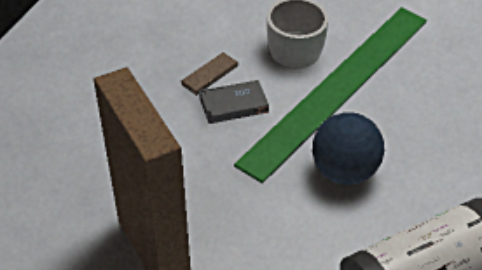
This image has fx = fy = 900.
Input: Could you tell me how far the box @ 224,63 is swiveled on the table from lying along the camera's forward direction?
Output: Approximately 44 degrees
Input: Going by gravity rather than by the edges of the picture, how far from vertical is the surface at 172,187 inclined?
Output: Approximately 0 degrees
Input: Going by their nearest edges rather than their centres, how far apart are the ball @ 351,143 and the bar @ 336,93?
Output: Approximately 26mm
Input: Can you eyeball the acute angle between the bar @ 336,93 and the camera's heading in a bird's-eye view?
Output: Approximately 39 degrees
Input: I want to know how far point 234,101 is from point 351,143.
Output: Approximately 151mm
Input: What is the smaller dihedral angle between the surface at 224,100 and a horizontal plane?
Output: Approximately 0 degrees
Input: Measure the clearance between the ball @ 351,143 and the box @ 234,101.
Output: Approximately 73mm
